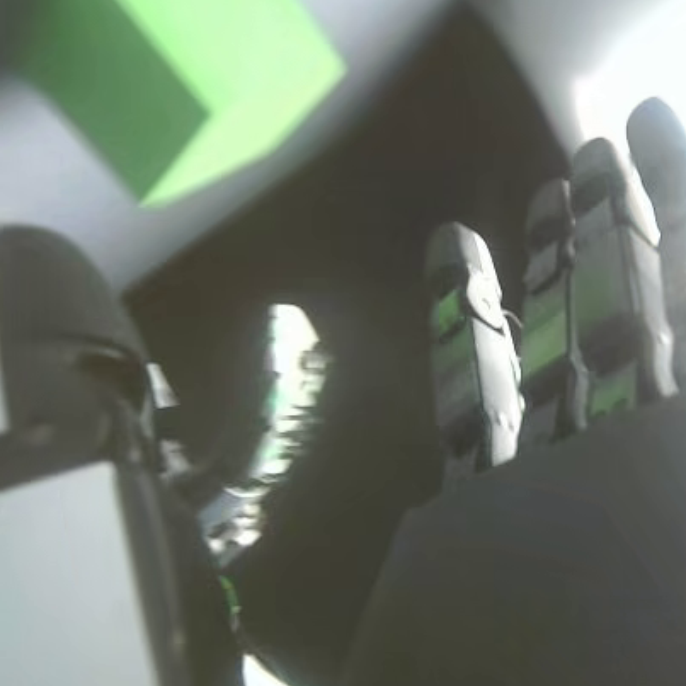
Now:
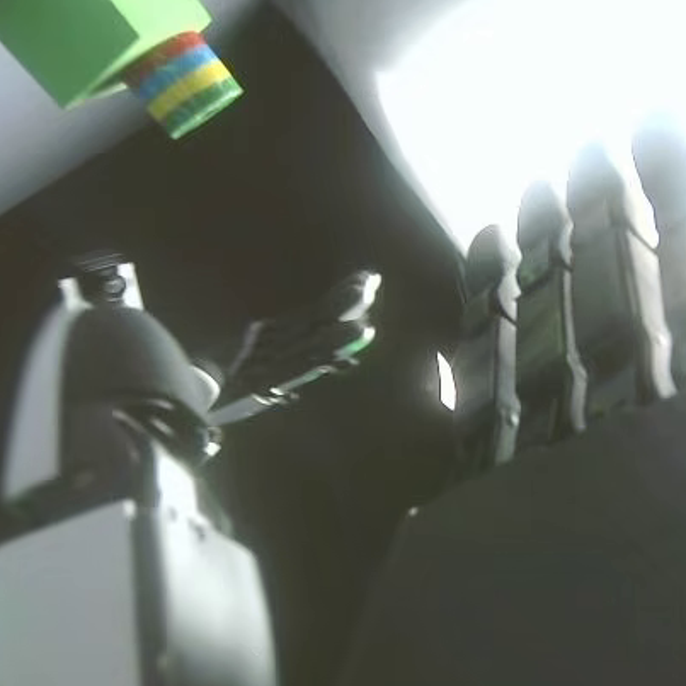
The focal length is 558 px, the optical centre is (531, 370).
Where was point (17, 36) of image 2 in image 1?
[66, 104]
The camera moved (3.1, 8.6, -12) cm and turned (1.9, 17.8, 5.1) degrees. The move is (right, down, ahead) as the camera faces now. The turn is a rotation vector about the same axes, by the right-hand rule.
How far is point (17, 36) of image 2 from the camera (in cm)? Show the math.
In image 1: (66, 104)
Lens distortion: too large to triangulate
Depth ≈ 23.9 cm
